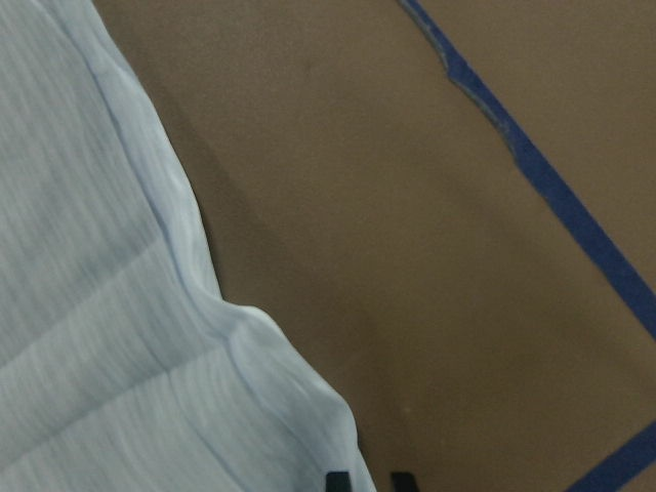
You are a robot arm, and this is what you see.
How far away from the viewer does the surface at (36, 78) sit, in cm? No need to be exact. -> Looks like 18 cm.
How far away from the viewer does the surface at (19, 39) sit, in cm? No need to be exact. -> Looks like 18 cm.
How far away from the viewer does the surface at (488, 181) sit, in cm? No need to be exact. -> Looks like 17 cm.
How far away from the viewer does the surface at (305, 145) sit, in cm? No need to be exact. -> Looks like 17 cm.
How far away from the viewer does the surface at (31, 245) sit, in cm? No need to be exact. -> Looks like 17 cm.
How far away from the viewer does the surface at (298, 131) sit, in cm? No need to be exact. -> Looks like 17 cm.
